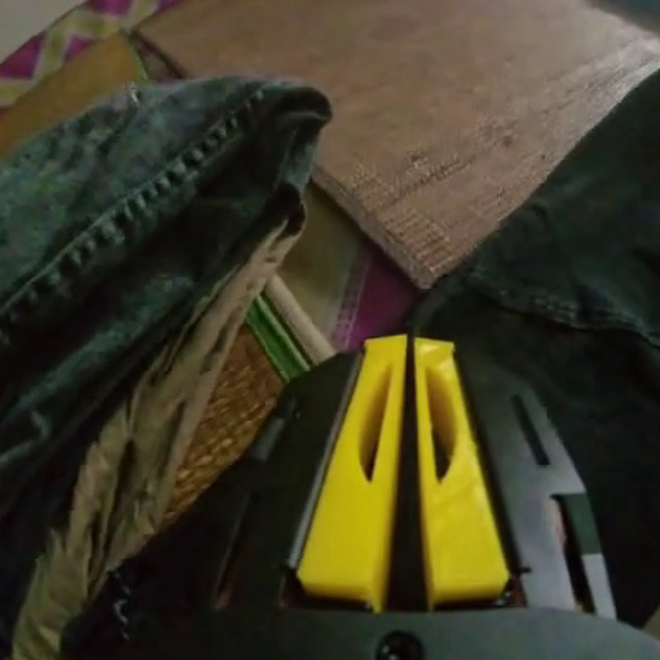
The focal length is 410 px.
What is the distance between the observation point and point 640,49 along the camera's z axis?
40.2 cm

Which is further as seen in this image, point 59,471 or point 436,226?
point 436,226

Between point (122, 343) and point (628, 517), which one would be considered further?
point (122, 343)

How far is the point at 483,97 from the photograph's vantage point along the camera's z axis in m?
0.397

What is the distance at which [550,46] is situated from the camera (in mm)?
440

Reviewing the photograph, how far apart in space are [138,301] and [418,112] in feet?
1.123

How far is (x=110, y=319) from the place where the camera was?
0.223 metres

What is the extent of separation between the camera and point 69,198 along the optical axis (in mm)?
215

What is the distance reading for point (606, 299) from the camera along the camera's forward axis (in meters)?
0.235

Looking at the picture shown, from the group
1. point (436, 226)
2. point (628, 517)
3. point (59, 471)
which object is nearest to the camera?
point (628, 517)

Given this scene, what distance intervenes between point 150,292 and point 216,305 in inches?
2.29

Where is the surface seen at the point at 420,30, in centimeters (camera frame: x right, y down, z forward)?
(12.0, -47.0, 54.1)

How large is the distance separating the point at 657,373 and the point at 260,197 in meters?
0.271

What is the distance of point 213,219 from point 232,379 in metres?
0.102

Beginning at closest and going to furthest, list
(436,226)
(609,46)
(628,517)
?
1. (628,517)
2. (436,226)
3. (609,46)

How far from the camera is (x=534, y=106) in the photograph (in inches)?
14.58

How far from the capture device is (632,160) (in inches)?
11.49

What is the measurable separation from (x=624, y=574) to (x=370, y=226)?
294 millimetres

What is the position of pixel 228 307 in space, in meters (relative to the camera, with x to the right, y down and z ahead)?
(-0.071, -0.016, 0.287)

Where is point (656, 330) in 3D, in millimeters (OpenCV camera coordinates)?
(210, 0, 214)

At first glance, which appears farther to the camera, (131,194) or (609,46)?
(609,46)

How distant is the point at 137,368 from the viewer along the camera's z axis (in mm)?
249

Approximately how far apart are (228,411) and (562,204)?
29.3 centimetres
